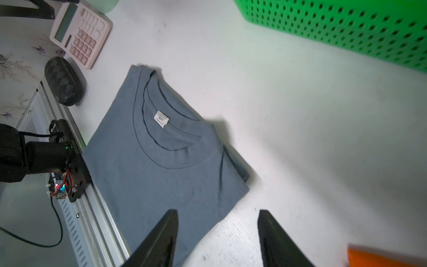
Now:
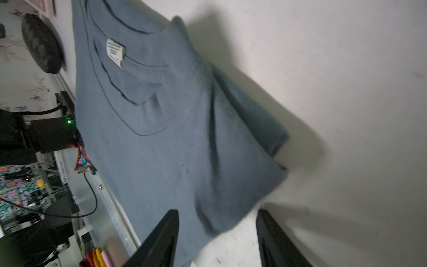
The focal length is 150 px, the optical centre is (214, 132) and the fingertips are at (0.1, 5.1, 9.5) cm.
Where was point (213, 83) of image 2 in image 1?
[223, 150]
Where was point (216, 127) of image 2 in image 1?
[222, 168]
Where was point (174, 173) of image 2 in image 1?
[188, 192]
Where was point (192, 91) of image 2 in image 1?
[213, 151]
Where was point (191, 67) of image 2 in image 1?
[215, 143]
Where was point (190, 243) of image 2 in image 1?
[193, 237]
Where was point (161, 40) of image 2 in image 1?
[198, 125]
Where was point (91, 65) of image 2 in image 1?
[132, 117]
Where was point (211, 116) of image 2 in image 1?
[221, 164]
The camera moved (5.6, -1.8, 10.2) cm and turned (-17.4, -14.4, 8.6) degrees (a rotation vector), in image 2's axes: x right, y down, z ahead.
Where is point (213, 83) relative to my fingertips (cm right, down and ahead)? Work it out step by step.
Match in image 1: (223, 150)
Lens distortion: small
Without the rotation = (223, 150) rotated by (17.4, 14.4, -8.6) degrees = (262, 99)
Disparity in x = 262 - 213 = 49 px
Pixels from centre = 262 - 214 = 48 px
Depth = (focal length × move right - pixels from centre × move ahead) / disparity = (150 × 5.6 - 48 × 10.2) / 49 = (840 - 489.6) / 49 = 350.4 / 49 = 7.2 cm
Right of the camera = (x - centre x) × depth / focal length = (213 - 214) × 7.2 / 150 = 0.0 cm
Down from the camera = (y - centre y) × depth / focal length = (83 - 132) × 7.2 / 150 = -2.4 cm
From the fingertips = (right, down, depth) - fingertips = (0.0, -2.4, 7.2) - (0.1, 5.1, 9.5) = (-0.1, -7.5, -2.3) cm
If I closed now, would that point be between the fingertips? no
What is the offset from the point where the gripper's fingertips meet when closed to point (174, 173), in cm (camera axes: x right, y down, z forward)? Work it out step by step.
Match in image 1: (188, 192)
Lens distortion: small
Without the rotation = (188, 192) rotated by (17.4, 14.4, -8.6) degrees = (232, 143)
Disparity in x = 232 - 174 = 58 px
Pixels from centre = 232 - 214 = 18 px
Depth = (focal length × move right - pixels from centre × move ahead) / disparity = (150 × 5.6 - 18 × 10.2) / 58 = (840 - 183.6) / 58 = 656.4 / 58 = 11.3 cm
Right of the camera ≈ -3.1 cm
Down from the camera ≈ 2.9 cm
From the fingertips = (right, down, depth) - fingertips = (-3.1, 2.9, 11.3) - (0.1, 5.1, 9.5) = (-3.2, -2.2, 1.8) cm
If I closed now, would that point be between the fingertips? no
